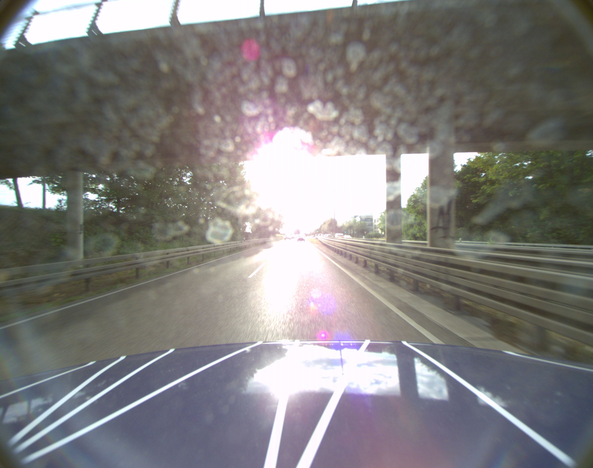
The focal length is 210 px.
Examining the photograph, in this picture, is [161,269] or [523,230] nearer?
[161,269]

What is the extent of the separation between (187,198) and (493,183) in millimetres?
30862

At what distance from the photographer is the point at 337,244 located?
1462 cm

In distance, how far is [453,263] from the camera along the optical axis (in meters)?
3.81

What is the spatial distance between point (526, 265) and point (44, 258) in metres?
16.6

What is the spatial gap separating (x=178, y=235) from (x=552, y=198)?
30.0m

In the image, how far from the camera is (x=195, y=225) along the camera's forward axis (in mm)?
21241

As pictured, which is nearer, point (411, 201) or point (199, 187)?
point (199, 187)

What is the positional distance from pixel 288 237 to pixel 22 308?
5445cm

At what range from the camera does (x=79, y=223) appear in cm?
947

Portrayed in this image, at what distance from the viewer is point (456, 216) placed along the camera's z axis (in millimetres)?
5070

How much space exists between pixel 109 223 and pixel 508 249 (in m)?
31.2

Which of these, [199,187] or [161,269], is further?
[199,187]

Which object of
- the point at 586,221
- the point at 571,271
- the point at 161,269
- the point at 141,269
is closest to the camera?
the point at 571,271

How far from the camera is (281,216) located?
6230cm

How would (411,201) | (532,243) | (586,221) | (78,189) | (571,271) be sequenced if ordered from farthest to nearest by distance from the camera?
(411,201), (532,243), (586,221), (78,189), (571,271)

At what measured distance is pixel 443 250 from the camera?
16.8 ft

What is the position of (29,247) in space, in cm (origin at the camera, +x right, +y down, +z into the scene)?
(-1197, 48, 928)

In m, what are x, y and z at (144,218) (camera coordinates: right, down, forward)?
(-12.73, -1.46, 17.33)

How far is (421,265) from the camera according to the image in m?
4.37

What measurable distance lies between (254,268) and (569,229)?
21.9 metres

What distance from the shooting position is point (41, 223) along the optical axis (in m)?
10.8

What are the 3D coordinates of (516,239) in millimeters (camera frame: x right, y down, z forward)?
(20031, 307, 19088)
